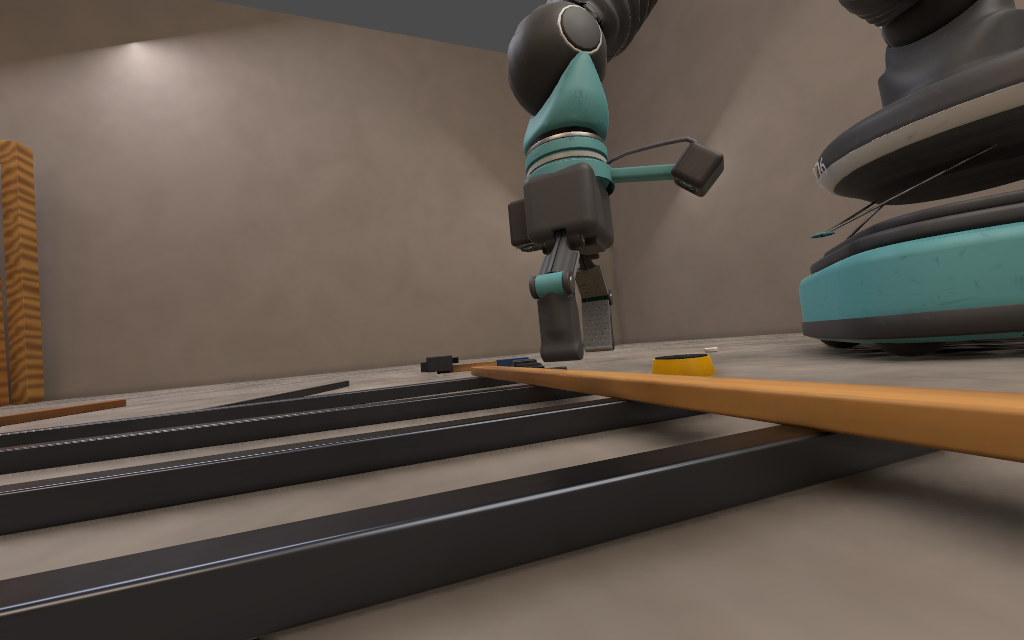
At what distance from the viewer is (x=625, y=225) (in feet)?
10.292

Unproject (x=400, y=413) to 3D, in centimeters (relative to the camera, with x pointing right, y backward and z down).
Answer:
(-10.3, -35.6, 8.6)

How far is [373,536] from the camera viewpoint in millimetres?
92

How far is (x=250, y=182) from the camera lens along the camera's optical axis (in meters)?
2.450

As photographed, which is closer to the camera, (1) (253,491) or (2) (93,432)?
(1) (253,491)

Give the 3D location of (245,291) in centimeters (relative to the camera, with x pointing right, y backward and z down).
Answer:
(-164.7, -238.3, -17.6)

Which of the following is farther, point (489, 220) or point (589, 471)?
point (489, 220)

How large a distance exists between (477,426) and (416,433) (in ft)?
0.111

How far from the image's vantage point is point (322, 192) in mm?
2586

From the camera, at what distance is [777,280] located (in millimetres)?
1992

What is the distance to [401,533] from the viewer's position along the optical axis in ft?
0.309

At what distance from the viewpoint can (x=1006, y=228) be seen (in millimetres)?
406

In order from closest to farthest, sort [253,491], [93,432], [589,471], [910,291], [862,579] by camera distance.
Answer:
[862,579] → [589,471] → [253,491] → [93,432] → [910,291]

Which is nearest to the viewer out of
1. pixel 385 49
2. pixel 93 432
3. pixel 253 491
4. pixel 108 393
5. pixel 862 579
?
pixel 862 579

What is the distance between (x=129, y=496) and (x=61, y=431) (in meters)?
0.392

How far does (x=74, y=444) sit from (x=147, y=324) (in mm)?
2599

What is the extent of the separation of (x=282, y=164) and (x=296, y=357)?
4.148 ft

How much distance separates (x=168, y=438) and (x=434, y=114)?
3.082 meters

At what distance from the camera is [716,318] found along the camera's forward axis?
2361 mm

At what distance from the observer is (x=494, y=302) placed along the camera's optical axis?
9.555 ft

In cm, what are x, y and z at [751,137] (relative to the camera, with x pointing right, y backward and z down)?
(129.0, -207.7, -98.3)

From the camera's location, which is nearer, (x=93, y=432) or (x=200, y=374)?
(x=93, y=432)

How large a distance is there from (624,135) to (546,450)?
337.1cm
